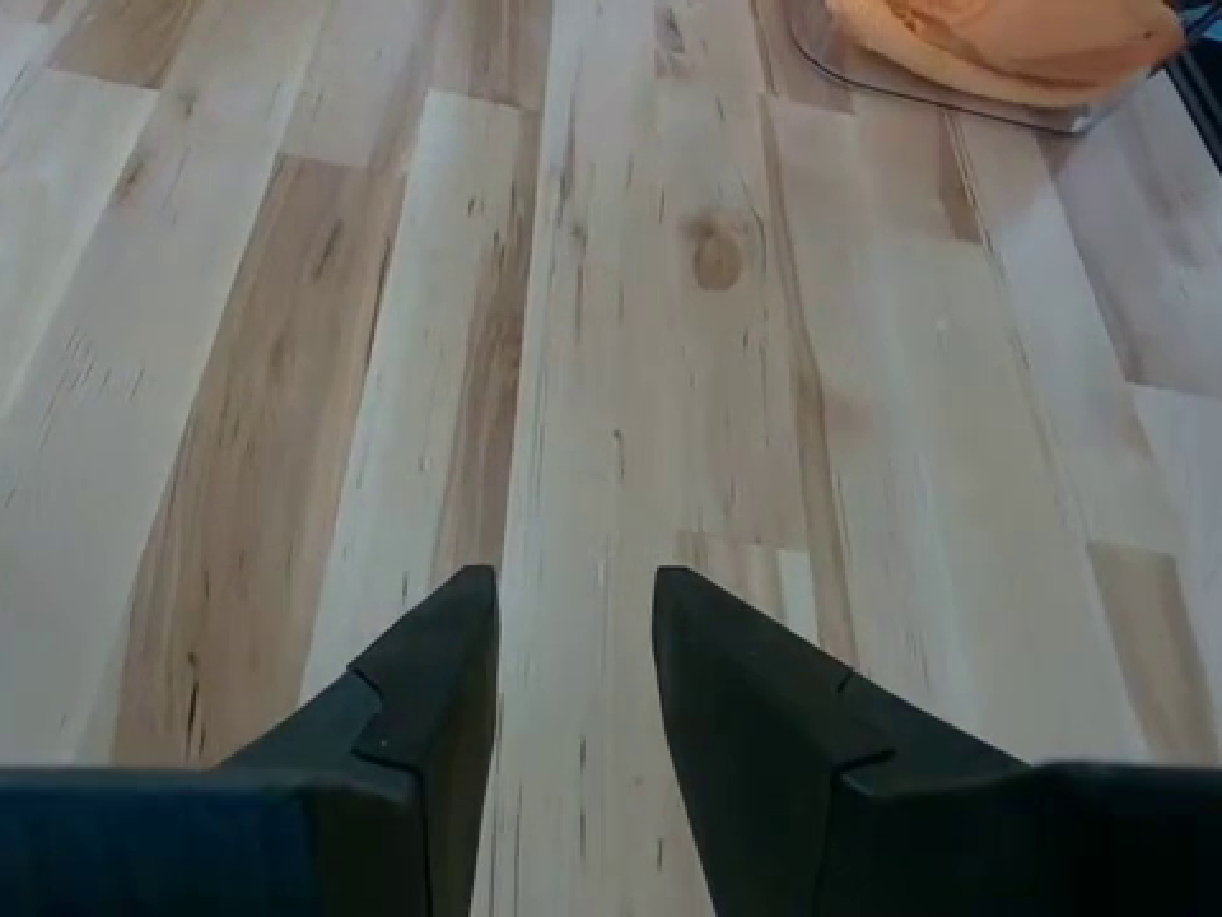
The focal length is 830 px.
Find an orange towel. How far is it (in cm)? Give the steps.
Position in the image: (1032, 52)
Edges: (877, 53), (1174, 53)
Apparent size = 1174 − 877 = 297 px
Physical size ≈ 12.0 cm
Distance = focal length × physical size ÷ apparent size = 830 × 12.0 ÷ 297 = 33.5 cm
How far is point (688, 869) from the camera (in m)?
0.188
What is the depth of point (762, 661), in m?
0.076
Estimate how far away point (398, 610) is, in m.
0.206
